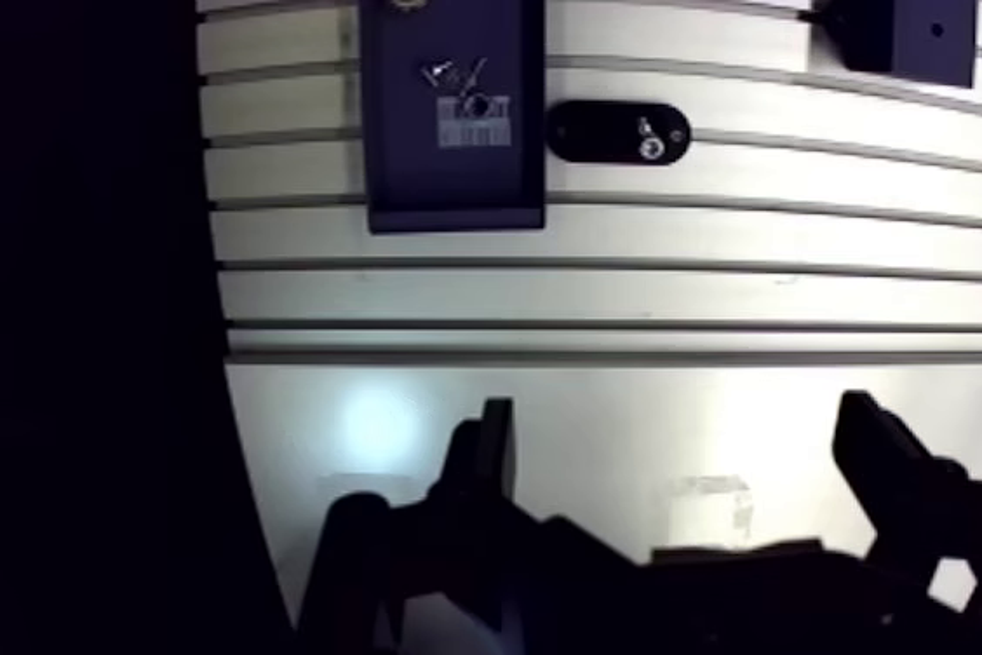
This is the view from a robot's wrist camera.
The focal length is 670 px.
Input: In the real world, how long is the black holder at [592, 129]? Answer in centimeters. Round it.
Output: around 10cm
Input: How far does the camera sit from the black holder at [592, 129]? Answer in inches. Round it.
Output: around 18in
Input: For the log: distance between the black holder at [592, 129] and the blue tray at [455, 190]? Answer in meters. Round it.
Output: around 0.11m
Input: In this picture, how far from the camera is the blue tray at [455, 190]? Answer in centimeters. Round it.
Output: around 47cm
